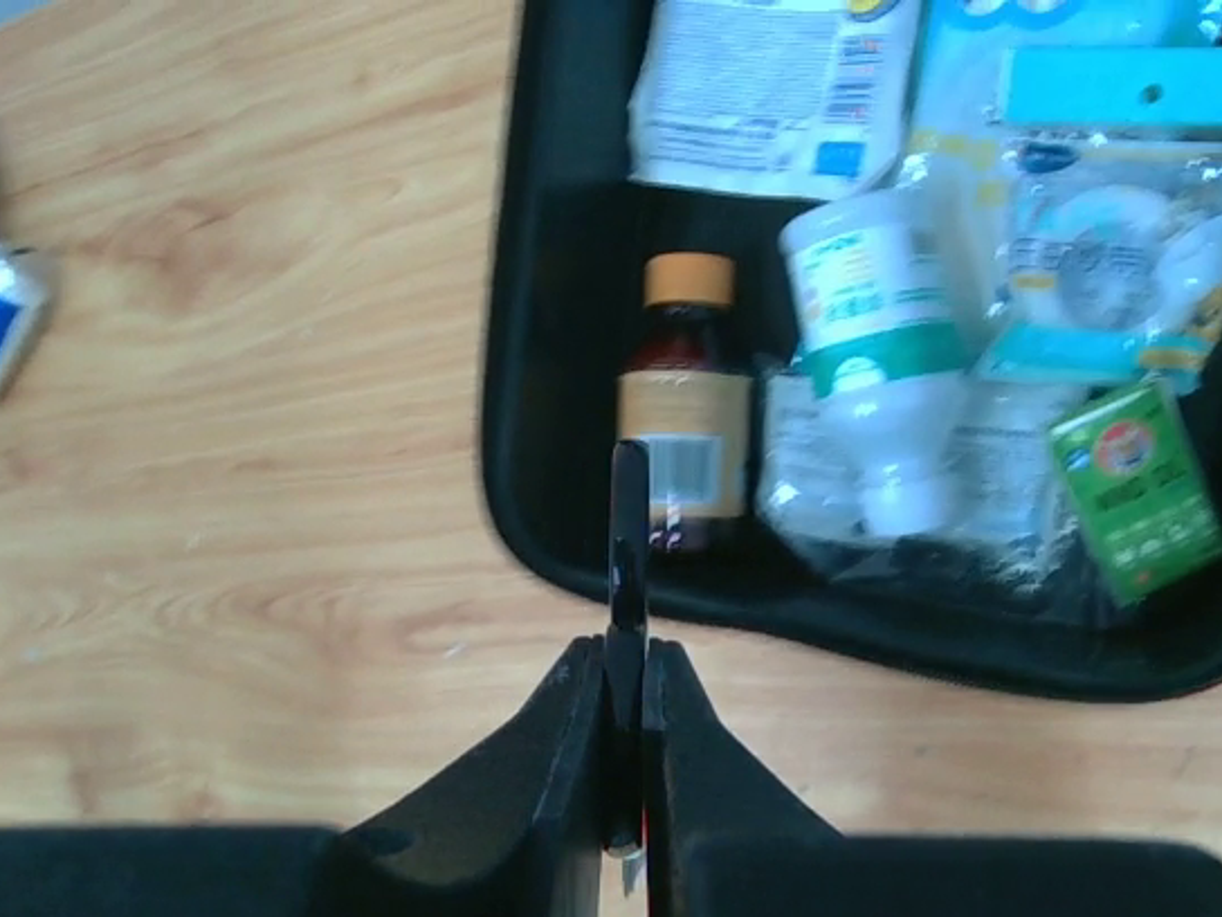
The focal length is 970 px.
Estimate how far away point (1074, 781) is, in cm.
31.4
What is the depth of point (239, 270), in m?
0.459
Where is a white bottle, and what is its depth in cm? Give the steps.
Location: (883, 358)
Edge pixels: (846, 201), (926, 531)
Apparent size = sqrt((926 - 846)**2 + (531 - 201)**2) = 340 px
Real size ~ 9.8 cm
Distance = focal length * real size / apparent size = 970 * 9.8 / 340 = 28.0 cm
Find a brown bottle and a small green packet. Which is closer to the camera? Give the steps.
Brown bottle: at (686, 376), depth ~ 31.1 cm
Small green packet: at (1122, 448), depth ~ 26.6 cm
Depths: 26.6 < 31.1
Answer: small green packet
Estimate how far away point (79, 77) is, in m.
0.502
